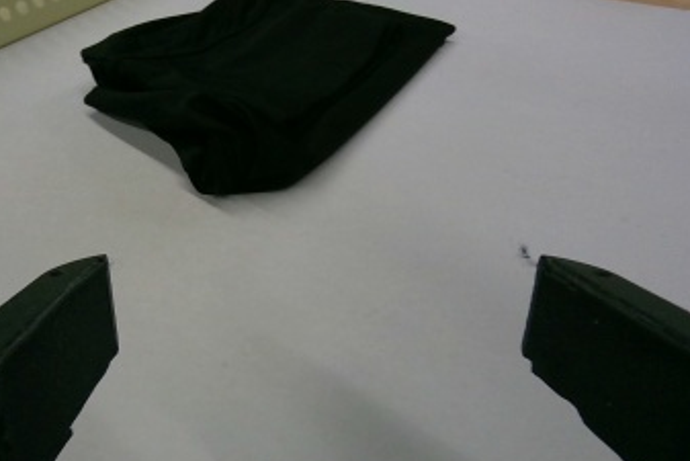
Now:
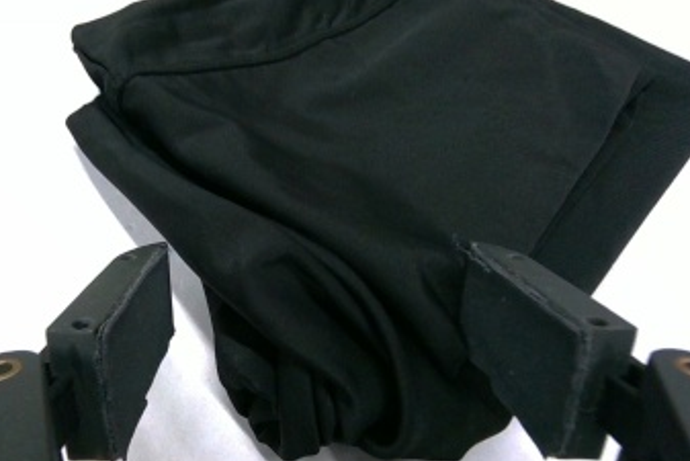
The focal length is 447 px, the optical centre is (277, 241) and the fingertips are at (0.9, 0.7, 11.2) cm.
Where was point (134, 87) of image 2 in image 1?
[125, 65]
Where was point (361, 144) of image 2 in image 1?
[247, 77]
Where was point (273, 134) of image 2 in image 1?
[198, 76]
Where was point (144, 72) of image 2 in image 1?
[129, 60]
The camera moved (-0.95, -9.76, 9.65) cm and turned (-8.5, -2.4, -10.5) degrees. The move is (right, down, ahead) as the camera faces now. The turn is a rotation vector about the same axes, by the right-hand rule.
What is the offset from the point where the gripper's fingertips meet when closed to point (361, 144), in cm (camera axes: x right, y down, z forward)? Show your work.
Same point in image 1: (247, 77)
Lens distortion: small
Corrected for the turn = (247, 77) rotated by (8.5, 2.4, 10.5) degrees = (303, -4)
Parallax in y = -4 - 144 = -148 px
Pixels from centre = -4 - 241 = -245 px
Depth = (focal length × move down - pixels from centre × move ahead) / parallax = (447 × (-9.76) - (-245) × 9.65) / (-148) = (-4362.72 - (-2364.25)) / (-148) = -1998.47 / (-148) = 13.5 cm
Right of the camera = (x - centre x) × depth / focal length = (361 - 277) × 13.5 / 447 = 2.5 cm
Down from the camera = (y - centre y) × depth / focal length = (144 - 241) × 13.5 / 447 = -2.9 cm
From the fingertips = (right, down, depth) - fingertips = (2.5, -2.9, 13.5) - (0.9, 0.7, 11.2) = (1.6, -3.6, 2.3) cm
Between the fingers? no
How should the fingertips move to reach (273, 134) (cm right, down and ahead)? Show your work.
Same point in image 1: (198, 76)
Lens distortion: small
Corrected for the turn = (198, 76) rotated by (8.5, 2.4, 10.5) degrees = (252, -14)
Parallax in y = -14 - 134 = -148 px
Pixels from centre = -14 - 241 = -255 px
Depth = (focal length × move down - pixels from centre × move ahead) / parallax = (447 × (-9.76) - (-255) × 9.65) / (-148) = (-4362.72 - (-2460.75)) / (-148) = -1901.97 / (-148) = 12.9 cm
Right of the camera = (x - centre x) × depth / focal length = (273 - 277) × 12.9 / 447 = -0.1 cm
Down from the camera = (y - centre y) × depth / focal length = (134 - 241) × 12.9 / 447 = -3.1 cm
From the fingertips = (right, down, depth) - fingertips = (-0.1, -3.1, 12.9) - (0.9, 0.7, 11.2) = (-1.0, -3.8, 1.7) cm
Between the fingers? no
